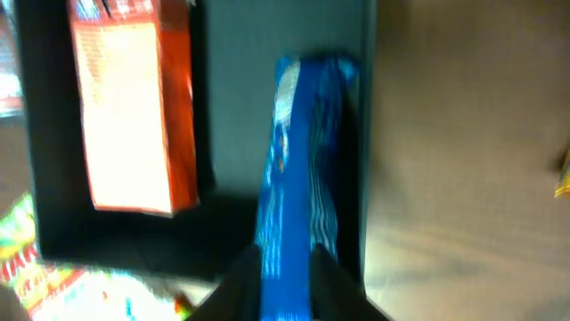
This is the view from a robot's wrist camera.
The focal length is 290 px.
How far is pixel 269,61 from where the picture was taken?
210 millimeters or so.

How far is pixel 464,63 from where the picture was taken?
188 millimeters or so.

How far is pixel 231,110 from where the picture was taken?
220 millimeters or so.

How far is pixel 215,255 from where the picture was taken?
187 millimeters or so.

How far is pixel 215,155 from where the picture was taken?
228 millimeters or so.

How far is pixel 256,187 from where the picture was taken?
224 millimeters or so.

